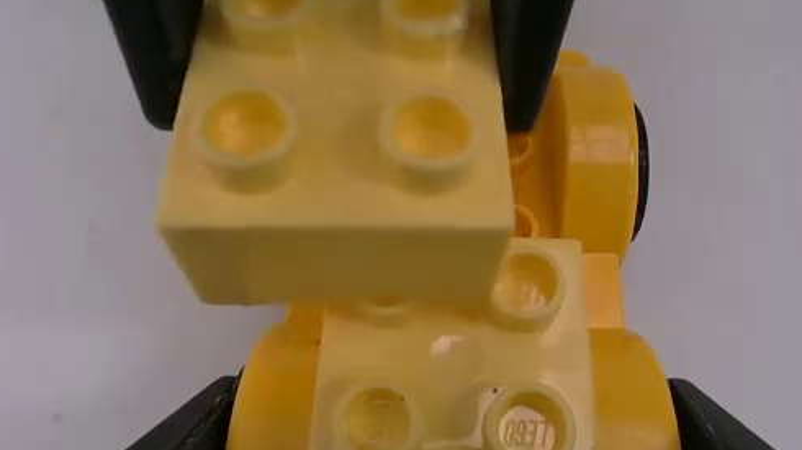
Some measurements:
After a horizontal flip of the image, would the loose pale yellow block at (341, 211) sit on the right side of the dark wheel at (642, 177)? yes
Suppose the picture is rotated 270 degrees counterclockwise. Is the dark wheel at (642, 177) then in the bottom or top half? bottom
